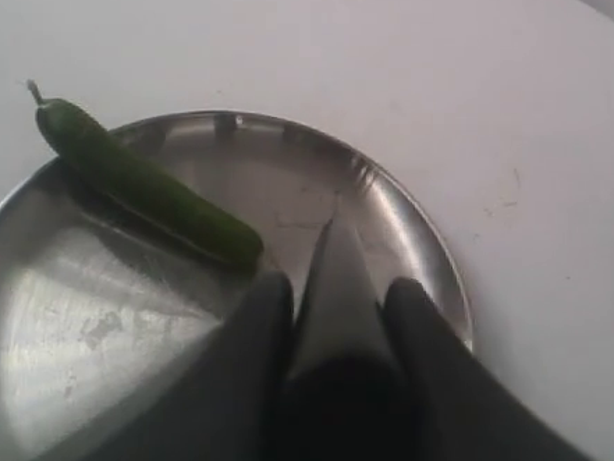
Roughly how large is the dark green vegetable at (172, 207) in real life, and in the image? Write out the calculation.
True size ≈ 14.8 cm
Opposite edges: (36, 112), (255, 265)
Apparent size = √((255 - 36)² + (265 - 112)²) = 267 px
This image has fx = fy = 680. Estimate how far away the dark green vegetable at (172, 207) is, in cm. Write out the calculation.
Depth = focal length × true size / apparent size = 680 × 14.8 / 267 = 37.7 cm
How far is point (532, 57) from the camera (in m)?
0.53
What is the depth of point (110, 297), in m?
0.36
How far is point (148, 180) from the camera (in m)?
0.37
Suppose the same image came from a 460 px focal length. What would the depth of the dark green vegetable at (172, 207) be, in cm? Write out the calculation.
Depth = focal length × true size / apparent size = 460 × 14.8 / 267 = 25.5 cm
